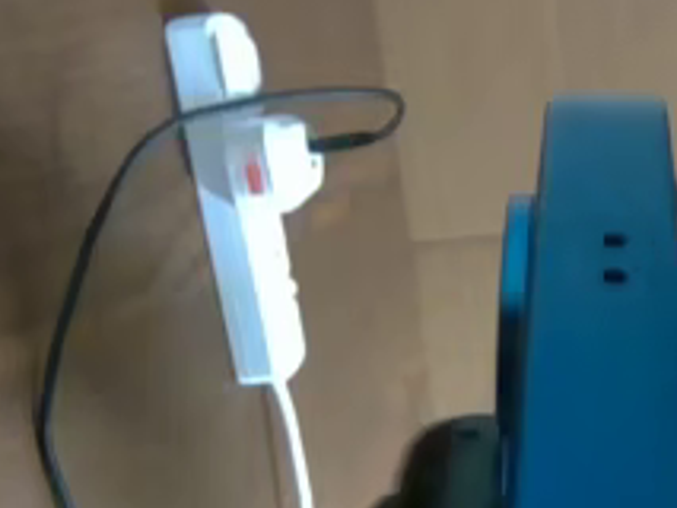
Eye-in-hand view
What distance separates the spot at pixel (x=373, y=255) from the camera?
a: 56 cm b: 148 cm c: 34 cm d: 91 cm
d
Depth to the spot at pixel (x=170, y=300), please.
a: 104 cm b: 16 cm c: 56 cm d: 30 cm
c
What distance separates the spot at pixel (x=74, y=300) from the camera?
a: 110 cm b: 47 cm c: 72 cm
b
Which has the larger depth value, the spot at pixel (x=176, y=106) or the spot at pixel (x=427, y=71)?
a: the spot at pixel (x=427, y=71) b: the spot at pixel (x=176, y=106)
a
